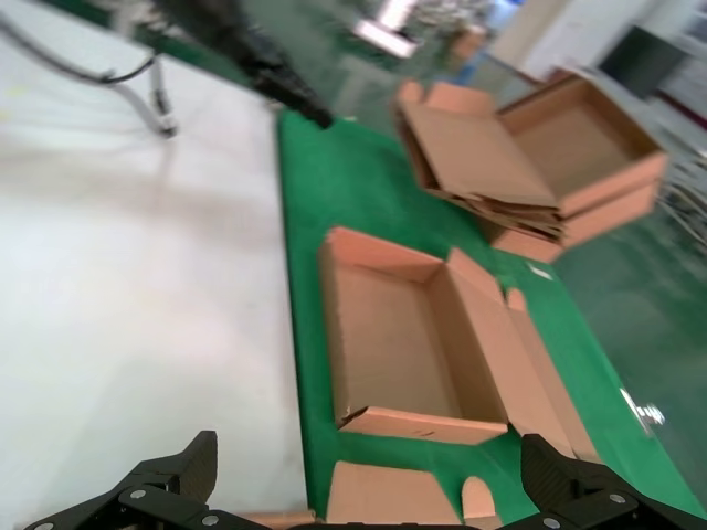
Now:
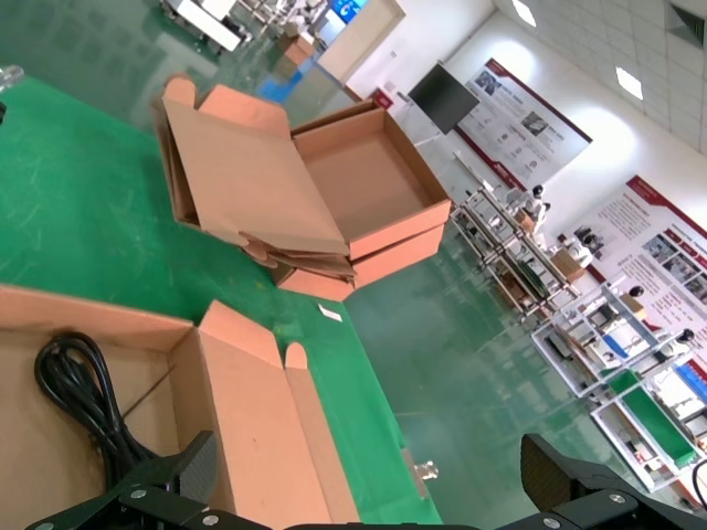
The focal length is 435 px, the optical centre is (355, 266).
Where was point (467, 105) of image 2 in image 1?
[675, 64]
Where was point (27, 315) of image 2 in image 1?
[346, 248]
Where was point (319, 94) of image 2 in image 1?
[492, 84]
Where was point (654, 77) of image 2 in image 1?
out of view
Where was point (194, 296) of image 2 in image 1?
[433, 248]
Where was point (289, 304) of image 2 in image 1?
[504, 260]
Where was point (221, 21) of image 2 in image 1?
[398, 32]
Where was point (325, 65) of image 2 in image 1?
[495, 54]
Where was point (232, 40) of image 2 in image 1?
[408, 47]
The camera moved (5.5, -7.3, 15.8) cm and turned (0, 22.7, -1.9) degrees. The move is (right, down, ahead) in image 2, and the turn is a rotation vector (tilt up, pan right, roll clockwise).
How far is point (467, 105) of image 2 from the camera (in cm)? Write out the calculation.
In image 1: (675, 64)
Lens distortion: small
Without the rotation = (675, 64) rotated by (0, -22.7, 1.9) degrees = (466, 105)
Parallax in x = 466 - 467 = -1 px, too small to triangulate
Depth by eye ≈ 684.3 cm
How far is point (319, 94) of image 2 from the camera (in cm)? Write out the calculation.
In image 1: (492, 84)
Lens distortion: small
Without the rotation = (492, 84) rotated by (0, -22.7, 1.9) degrees = (321, 94)
Parallax in x = 321 - 319 = 2 px, too small to triangulate
Depth by eye ≈ 603.4 cm
